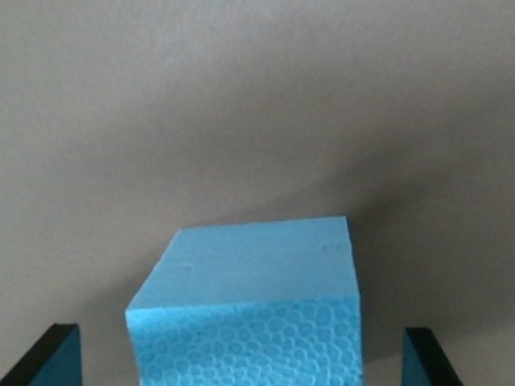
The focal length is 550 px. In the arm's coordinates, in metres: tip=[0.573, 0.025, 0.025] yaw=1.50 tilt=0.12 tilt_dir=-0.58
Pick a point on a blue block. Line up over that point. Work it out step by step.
Blue block: at (243, 321)
Going straight down, the gripper lands at: (243, 337)
Error right in the picture ≈ 0.004 m
Error up in the picture ≈ 0.021 m
Picture right, in the arm's axes = (cos(yaw), sin(yaw)) = (cos(1.50), sin(1.50)) = (0.071, 0.997)
Picture up, in the arm's axes = (-sin(yaw), cos(yaw)) = (-0.997, 0.071)
Move = error right × picture right + error up × picture up = 0.004 × (0.071, 0.997) + 0.021 × (-0.997, 0.071) = (-0.021, 0.005) m
New position = tip + move = (0.573, 0.025) + (-0.021, 0.005) = (0.552, 0.030) m
Length of the move = √((-0.021)² + 0.005²) = 0.022 m
Lined up before moving (within 0.02 m)? 0.022 ≥ 0.02, so no
